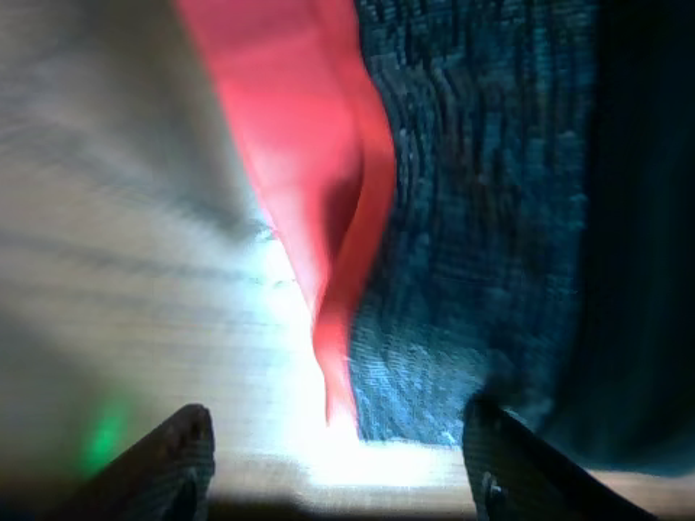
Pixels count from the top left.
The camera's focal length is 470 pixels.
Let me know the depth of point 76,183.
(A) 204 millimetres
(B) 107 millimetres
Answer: B
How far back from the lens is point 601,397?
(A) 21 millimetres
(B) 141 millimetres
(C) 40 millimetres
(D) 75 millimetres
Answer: B
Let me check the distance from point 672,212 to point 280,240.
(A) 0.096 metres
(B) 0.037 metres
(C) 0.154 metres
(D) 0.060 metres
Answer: A
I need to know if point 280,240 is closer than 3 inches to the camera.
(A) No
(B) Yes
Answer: A
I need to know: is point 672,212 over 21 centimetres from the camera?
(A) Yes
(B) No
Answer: B
